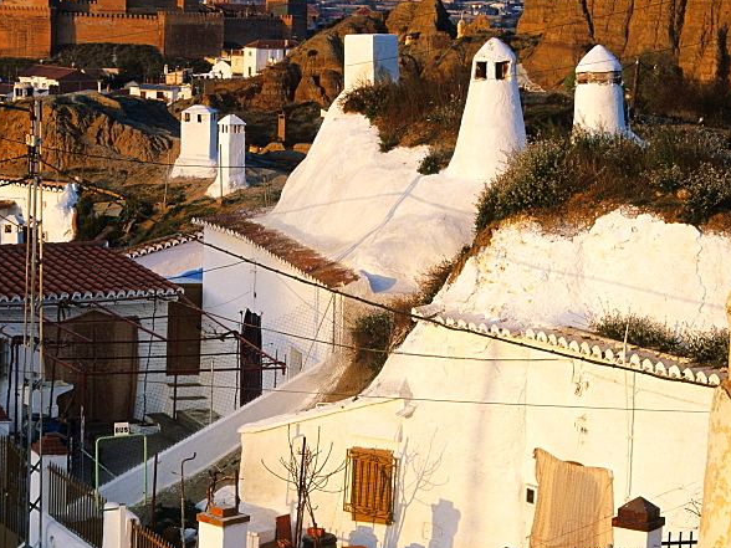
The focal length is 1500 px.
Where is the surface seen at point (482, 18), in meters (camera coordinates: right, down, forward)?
(5.25, -11.46, 67.66)

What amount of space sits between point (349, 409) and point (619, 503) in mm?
3520

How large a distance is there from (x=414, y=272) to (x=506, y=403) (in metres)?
4.55

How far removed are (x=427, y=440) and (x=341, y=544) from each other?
1605 mm

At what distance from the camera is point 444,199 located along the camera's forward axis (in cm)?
2094

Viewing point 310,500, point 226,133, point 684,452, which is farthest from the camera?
point 226,133

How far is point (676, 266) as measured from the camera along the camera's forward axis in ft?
51.7

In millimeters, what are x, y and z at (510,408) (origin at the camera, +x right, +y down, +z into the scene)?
(1454, 1349, 15119)

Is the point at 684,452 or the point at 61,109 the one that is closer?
the point at 684,452

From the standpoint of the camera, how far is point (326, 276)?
1929 centimetres

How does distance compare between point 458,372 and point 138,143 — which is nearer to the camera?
point 458,372

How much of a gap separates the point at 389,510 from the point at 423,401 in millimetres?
1234

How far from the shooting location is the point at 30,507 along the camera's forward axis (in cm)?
1601

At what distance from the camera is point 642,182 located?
56.2 ft

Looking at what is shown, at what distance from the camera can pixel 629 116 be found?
31.1 meters

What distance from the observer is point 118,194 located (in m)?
43.1

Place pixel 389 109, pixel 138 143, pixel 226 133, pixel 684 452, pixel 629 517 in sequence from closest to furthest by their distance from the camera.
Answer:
pixel 629 517
pixel 684 452
pixel 389 109
pixel 226 133
pixel 138 143

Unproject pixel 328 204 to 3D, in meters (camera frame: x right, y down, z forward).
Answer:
(-0.56, -1.07, 23.14)

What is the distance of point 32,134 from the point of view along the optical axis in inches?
668

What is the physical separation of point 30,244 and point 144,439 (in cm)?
264

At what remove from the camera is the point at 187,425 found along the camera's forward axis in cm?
2077

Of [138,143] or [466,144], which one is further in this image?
[138,143]

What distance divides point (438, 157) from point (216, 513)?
11185 millimetres
